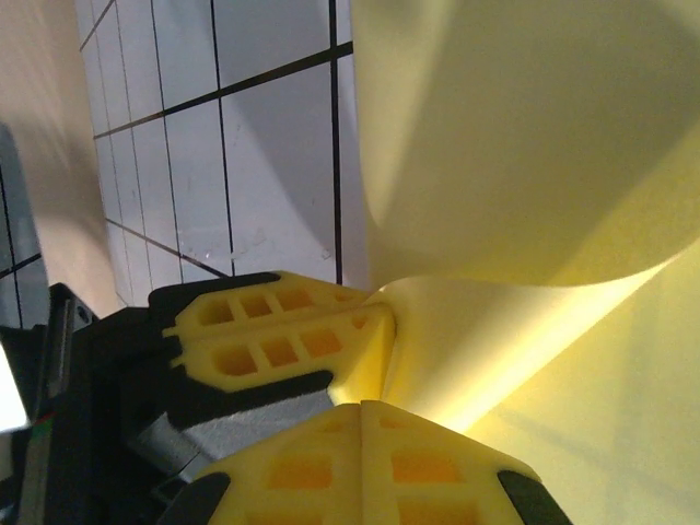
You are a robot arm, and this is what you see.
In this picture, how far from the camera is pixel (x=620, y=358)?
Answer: Somewhere near 8.8 centimeters.
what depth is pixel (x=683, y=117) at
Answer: Maybe 7.4 centimeters.
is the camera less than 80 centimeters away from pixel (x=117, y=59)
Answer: Yes
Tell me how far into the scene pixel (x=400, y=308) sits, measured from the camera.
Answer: The camera is 13.1 centimeters from pixel (x=400, y=308).
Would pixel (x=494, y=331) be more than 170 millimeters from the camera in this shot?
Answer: No
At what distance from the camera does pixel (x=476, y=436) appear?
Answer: The camera is 12.2 centimeters from pixel (x=476, y=436).
